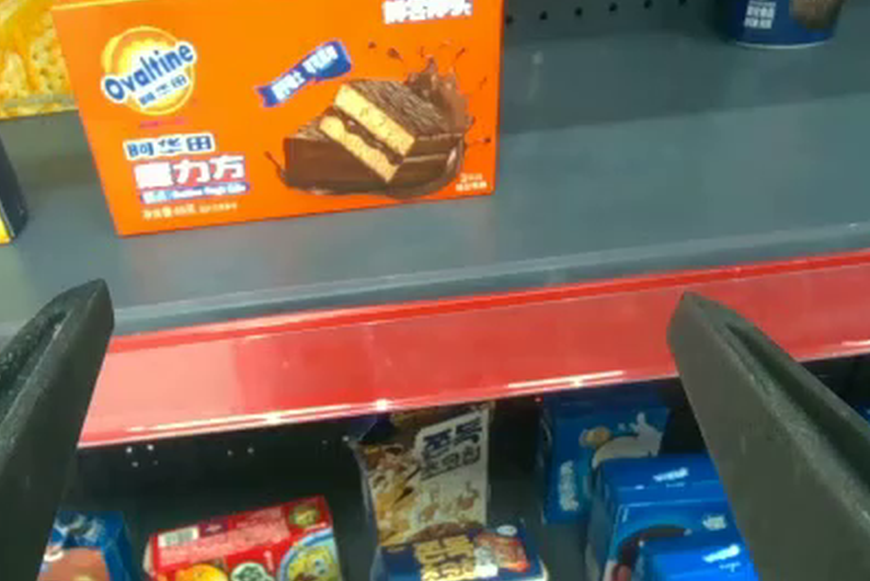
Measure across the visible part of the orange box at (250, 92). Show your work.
Physical span ≈ 16.9 cm
Edge pixels: (81, 111), (497, 65)
Span in pixels = √((497 - 81)² + (111 - 65)²) = 419 px
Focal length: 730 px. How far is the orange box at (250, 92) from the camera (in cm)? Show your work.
Depth = focal length · physical span / span in pixels = 730 · 16.9 / 419 = 29.4 cm
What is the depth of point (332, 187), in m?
0.321
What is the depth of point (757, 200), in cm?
31.1
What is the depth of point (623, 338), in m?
0.276
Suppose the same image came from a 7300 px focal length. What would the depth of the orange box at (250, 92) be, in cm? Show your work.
Depth = focal length · physical span / span in pixels = 7300 · 16.9 / 419 = 294.4 cm
